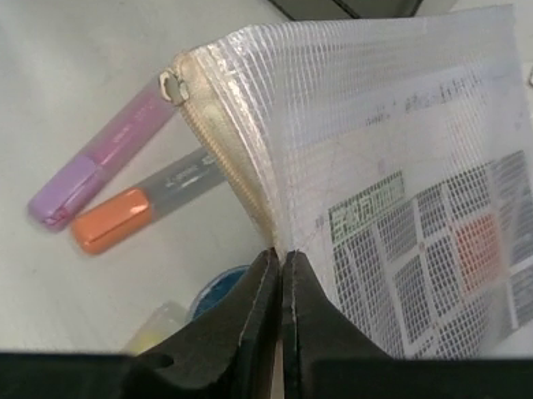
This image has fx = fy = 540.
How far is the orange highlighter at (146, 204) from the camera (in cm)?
31.3
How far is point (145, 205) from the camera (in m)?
0.308
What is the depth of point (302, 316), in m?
0.096
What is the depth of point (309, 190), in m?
0.161
